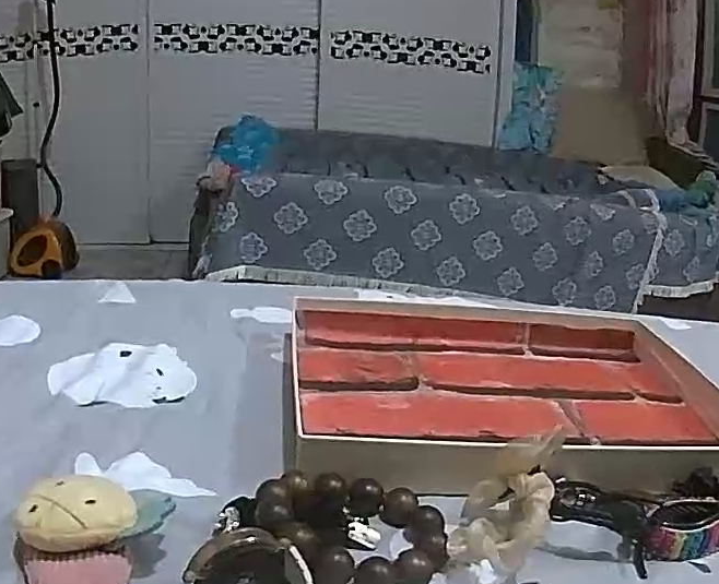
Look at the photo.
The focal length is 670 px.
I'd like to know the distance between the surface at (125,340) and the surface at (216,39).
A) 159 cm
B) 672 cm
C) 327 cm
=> C)
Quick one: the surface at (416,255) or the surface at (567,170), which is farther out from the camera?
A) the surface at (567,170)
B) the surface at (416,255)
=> A)
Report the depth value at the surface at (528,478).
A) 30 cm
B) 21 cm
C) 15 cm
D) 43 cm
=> A)
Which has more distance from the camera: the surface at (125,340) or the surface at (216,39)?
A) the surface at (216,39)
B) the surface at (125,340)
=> A)
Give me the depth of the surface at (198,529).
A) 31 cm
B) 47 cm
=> A)
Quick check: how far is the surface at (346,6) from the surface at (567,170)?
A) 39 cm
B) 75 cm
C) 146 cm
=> C)
